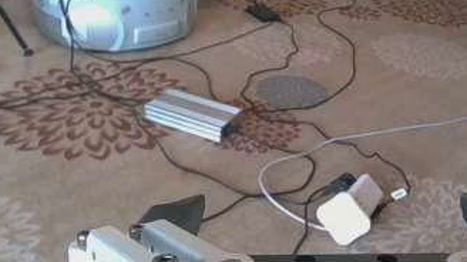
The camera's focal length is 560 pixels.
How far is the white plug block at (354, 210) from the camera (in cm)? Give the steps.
Real size ≈ 10.5 cm
Edges: (341, 193), (369, 231)
Size in pixels = √((369 - 341)² + (231 - 193)²) = 47 px
Distance = focal length · real size / size in pixels = 560 · 10.5 / 47 = 125.1 cm
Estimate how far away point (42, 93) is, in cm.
169.6
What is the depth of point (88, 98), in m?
1.693
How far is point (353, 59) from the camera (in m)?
2.197
